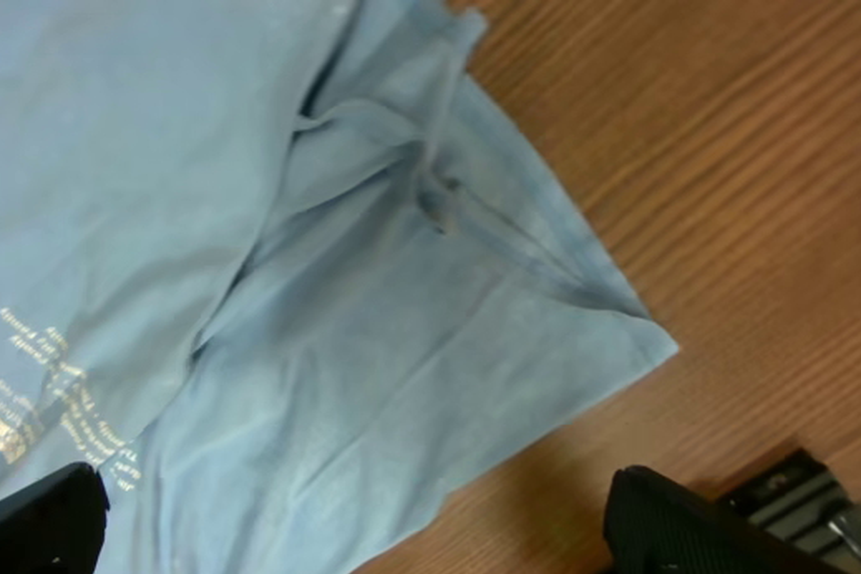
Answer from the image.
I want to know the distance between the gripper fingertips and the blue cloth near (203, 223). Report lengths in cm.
20cm
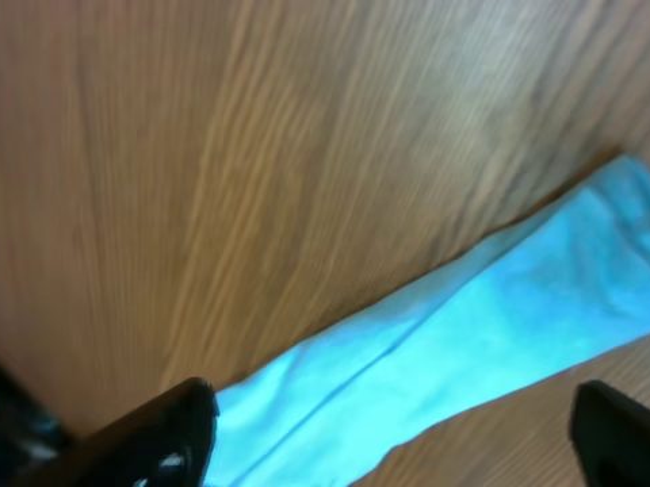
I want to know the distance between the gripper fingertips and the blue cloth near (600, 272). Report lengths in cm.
16cm
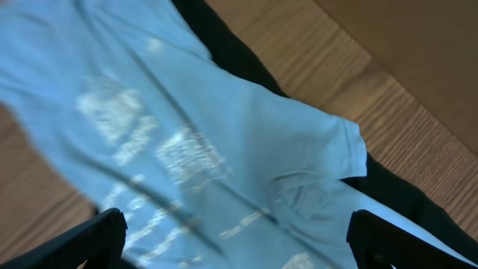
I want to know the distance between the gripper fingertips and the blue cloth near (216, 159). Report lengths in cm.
14cm
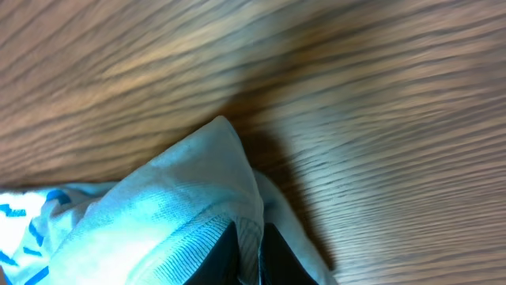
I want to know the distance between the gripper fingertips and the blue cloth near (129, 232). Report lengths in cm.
6cm
